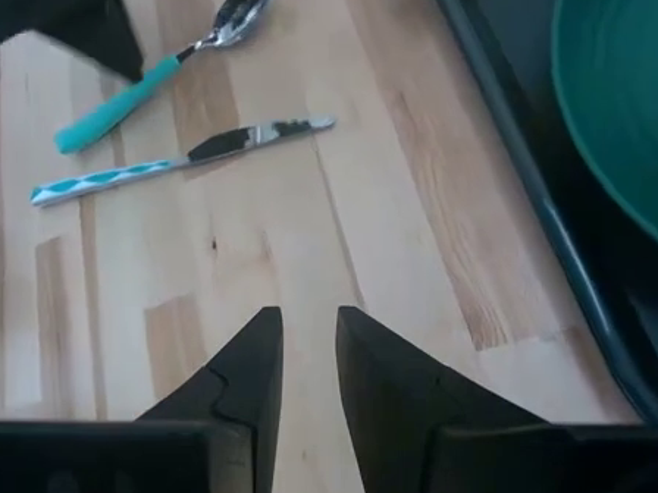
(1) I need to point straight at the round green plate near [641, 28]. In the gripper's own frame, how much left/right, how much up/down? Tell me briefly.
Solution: The gripper should go 16.4 cm right and 7.2 cm up.
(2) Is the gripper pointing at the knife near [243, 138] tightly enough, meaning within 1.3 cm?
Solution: no
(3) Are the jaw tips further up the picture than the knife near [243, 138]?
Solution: No.
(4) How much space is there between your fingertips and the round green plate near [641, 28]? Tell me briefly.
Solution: roughly 23.0 cm
